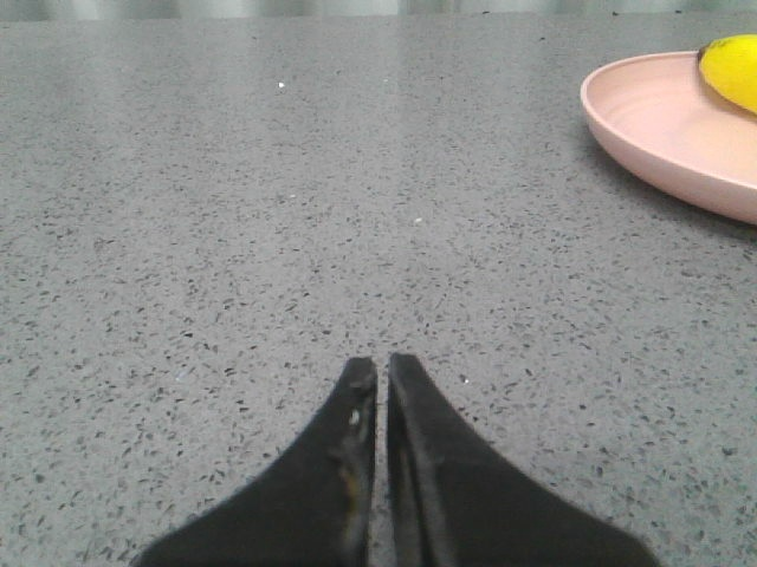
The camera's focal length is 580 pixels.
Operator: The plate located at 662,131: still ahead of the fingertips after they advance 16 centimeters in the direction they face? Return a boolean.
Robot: true
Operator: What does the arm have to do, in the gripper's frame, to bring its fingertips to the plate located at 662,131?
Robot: Move 0.163 meters right, 0.024 meters up and 0.235 meters forward.
